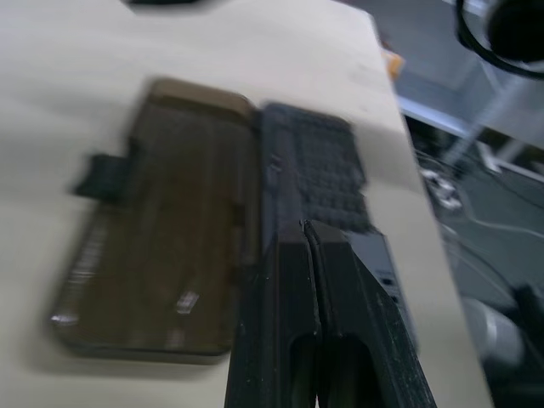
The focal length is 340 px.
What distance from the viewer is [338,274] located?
0.221ft

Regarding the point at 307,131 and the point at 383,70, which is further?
the point at 383,70

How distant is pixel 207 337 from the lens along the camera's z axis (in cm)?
14.5

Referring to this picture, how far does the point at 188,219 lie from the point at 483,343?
0.317 metres

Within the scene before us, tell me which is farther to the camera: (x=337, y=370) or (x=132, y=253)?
(x=132, y=253)

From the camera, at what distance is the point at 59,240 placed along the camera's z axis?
0.159 meters

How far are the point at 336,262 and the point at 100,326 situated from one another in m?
0.113

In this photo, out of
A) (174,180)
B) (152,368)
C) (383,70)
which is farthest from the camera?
(383,70)

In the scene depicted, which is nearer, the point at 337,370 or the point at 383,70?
the point at 337,370

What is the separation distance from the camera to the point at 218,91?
268 mm

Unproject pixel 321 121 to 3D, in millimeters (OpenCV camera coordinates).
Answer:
(41, -70, 277)

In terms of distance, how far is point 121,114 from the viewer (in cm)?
22.4

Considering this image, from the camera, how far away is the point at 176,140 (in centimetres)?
21.4

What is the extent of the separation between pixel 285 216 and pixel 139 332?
0.096 meters

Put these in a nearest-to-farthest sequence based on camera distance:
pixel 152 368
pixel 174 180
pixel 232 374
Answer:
1. pixel 232 374
2. pixel 152 368
3. pixel 174 180

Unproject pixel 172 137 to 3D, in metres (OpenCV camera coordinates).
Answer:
(-0.064, -0.044, 0.215)

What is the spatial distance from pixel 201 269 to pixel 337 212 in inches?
3.71

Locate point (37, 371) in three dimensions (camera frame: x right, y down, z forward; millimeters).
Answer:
(-89, 63, 126)

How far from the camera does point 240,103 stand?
0.264m

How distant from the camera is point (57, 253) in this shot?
154 millimetres

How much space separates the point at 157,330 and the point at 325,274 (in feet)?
0.336

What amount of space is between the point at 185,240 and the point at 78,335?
0.198 feet

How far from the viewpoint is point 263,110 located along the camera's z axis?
10.25 inches
